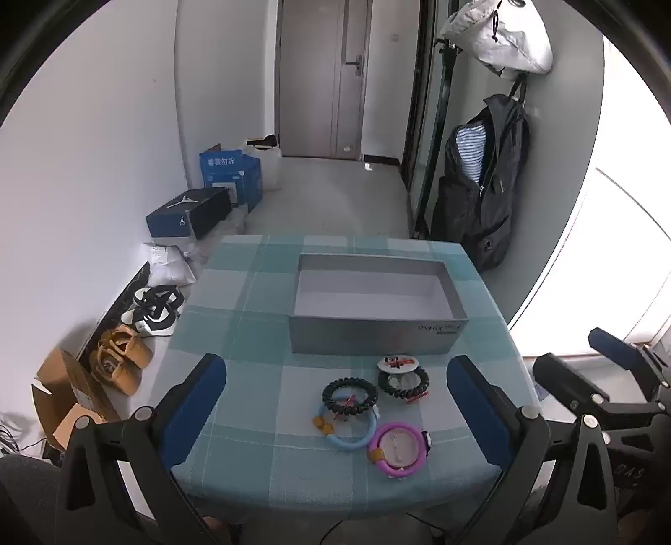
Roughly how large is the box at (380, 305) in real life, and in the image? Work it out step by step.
True size: about 20.5 cm
Edges: (292, 303), (463, 307)
Size in the image = sqrt((463 - 292)^2 + (307 - 303)^2) = 171 px
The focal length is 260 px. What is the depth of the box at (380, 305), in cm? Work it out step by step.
Depth = focal length * true size / size in the image = 260 * 20.5 / 171 = 31.2 cm
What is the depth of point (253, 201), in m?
1.43
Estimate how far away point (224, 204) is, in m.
1.09
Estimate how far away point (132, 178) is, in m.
0.74
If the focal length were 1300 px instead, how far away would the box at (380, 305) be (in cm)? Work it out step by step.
Depth = focal length * true size / size in the image = 1300 * 20.5 / 171 = 155.8 cm
